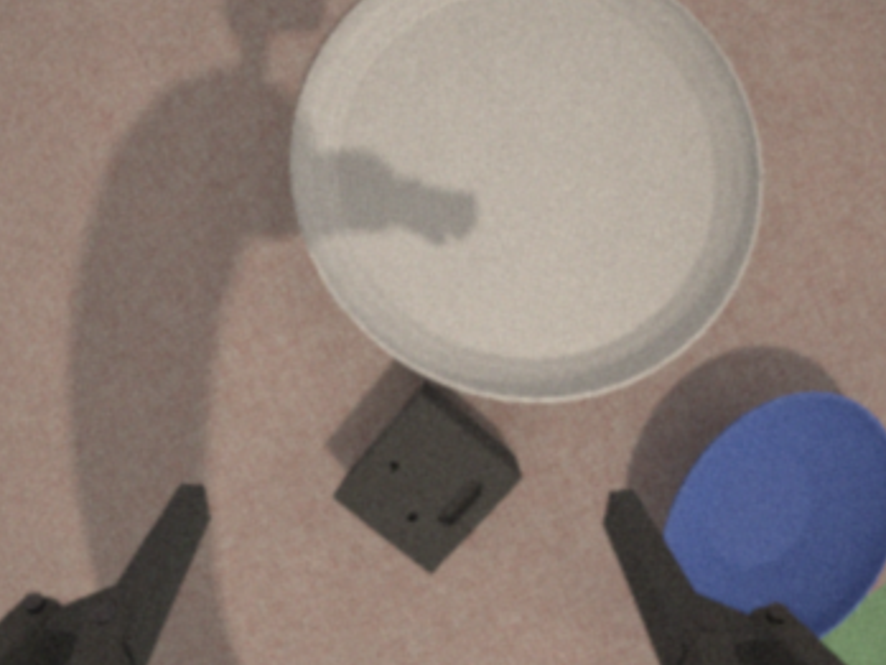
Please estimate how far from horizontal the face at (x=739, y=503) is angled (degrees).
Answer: 0
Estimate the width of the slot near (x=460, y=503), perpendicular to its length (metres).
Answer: 0.010
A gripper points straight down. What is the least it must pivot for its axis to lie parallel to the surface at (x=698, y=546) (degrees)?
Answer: 56
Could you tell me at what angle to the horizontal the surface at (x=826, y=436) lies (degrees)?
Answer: 39
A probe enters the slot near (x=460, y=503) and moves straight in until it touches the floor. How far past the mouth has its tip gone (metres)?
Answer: 0.006
